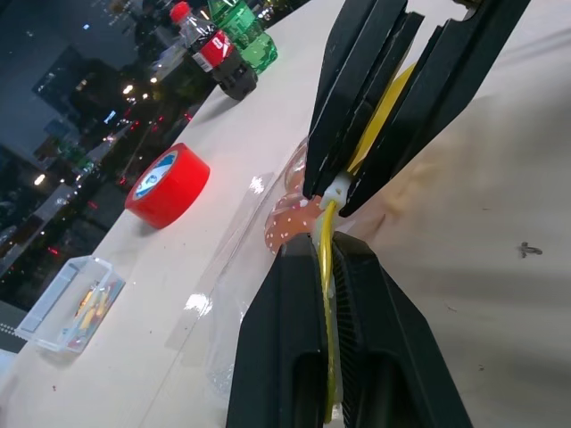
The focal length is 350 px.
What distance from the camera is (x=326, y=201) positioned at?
0.341 feet

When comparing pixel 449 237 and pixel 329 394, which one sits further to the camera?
pixel 449 237

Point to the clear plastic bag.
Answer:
(234, 268)

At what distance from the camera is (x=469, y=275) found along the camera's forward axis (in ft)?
0.464

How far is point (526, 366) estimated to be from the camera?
11.2 cm

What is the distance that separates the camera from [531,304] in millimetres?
121

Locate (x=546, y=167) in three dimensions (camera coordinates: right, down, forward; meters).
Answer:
(0.111, -0.022, 0.148)

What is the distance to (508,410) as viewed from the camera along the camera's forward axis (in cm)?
10.8

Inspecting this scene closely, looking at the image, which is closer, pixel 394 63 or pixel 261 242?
pixel 394 63

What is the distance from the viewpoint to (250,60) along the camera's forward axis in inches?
21.49

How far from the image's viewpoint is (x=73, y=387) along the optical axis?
0.316 m

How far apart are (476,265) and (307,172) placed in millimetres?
85

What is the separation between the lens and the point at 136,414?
0.231 metres

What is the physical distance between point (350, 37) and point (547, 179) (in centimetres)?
11.1

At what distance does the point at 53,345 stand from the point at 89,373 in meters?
0.066

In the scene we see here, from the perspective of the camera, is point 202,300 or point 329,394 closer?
point 329,394

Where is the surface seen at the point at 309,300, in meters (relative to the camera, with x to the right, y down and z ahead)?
(0.004, 0.016, 0.067)

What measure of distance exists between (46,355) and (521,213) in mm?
484
